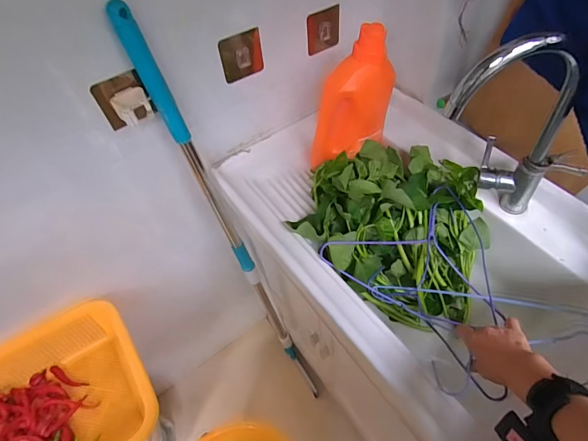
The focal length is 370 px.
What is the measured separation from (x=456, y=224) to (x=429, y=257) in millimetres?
102

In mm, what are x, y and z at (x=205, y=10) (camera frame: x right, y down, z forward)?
(-135, -323, 587)

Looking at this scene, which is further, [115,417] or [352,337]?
[115,417]

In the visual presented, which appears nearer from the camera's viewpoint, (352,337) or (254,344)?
(352,337)

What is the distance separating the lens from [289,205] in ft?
2.481

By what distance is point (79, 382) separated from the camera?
0.802 metres

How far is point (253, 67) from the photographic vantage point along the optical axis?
0.688 m

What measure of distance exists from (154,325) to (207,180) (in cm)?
53.9

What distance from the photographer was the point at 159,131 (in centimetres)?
71.4

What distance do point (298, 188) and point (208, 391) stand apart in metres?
0.859

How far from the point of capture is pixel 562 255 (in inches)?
25.06

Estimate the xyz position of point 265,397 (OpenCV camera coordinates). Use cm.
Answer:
(-9.4, 59.9, 127.4)

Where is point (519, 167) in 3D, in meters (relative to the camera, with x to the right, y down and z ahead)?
(0.388, -0.092, 0.616)

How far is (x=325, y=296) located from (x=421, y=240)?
235 mm

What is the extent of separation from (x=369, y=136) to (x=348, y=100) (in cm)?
10.7

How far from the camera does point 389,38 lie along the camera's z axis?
819mm

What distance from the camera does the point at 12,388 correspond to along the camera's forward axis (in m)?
0.791

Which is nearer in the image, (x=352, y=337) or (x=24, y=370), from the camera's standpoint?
(x=352, y=337)

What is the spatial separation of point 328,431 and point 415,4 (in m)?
1.216

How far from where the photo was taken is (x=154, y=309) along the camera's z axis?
1.014 metres

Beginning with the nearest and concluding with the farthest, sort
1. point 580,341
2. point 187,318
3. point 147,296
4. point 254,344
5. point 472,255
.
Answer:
point 580,341
point 472,255
point 147,296
point 187,318
point 254,344

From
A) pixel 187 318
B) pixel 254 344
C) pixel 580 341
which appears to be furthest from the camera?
pixel 254 344

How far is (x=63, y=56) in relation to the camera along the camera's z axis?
0.562m
